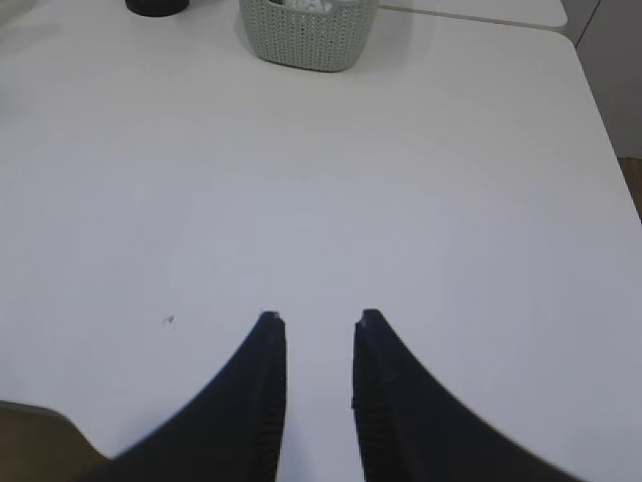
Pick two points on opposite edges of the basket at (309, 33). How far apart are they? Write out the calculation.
Physical size ≈ 13.5 cm
Edge pixels: (247, 36), (367, 36)
Size in the image = 367 - 247 = 120 px
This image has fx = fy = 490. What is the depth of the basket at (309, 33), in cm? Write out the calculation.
Depth = focal length * physical size / size in the image = 490 * 13.5 / 120 = 55.1 cm
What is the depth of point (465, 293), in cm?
39.0
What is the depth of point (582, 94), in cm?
57.6
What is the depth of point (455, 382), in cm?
34.5
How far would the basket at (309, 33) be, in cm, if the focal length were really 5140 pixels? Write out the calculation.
Depth = focal length * physical size / size in the image = 5140 * 13.5 / 120 = 578.2 cm
